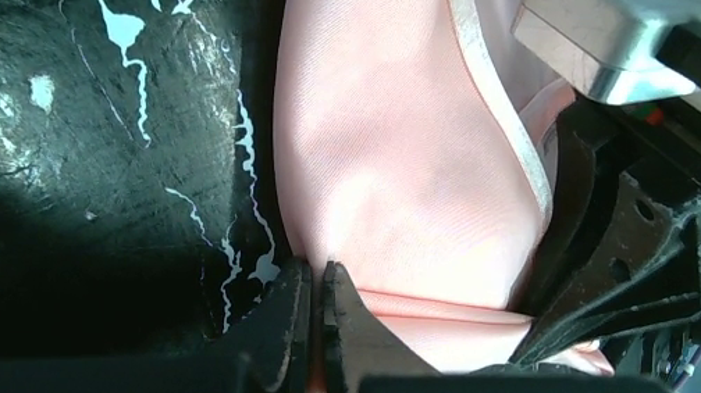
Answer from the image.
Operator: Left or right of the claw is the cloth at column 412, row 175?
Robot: Right
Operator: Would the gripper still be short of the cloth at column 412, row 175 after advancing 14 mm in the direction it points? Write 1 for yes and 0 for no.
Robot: 1
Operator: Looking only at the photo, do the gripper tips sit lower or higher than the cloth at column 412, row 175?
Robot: Lower
